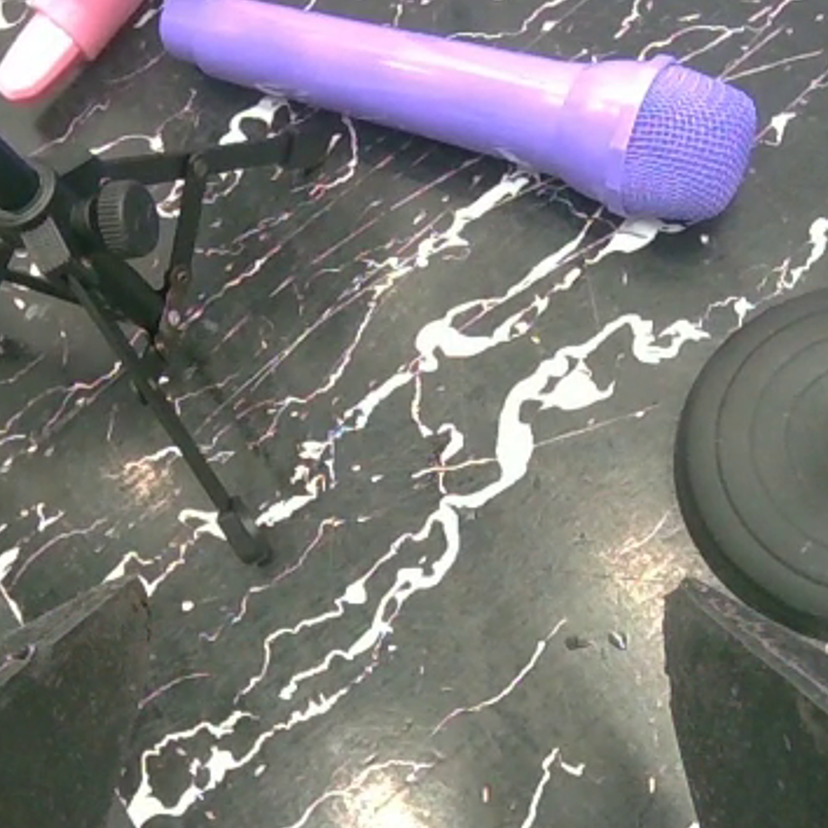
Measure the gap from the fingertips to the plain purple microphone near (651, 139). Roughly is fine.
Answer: 7 inches.
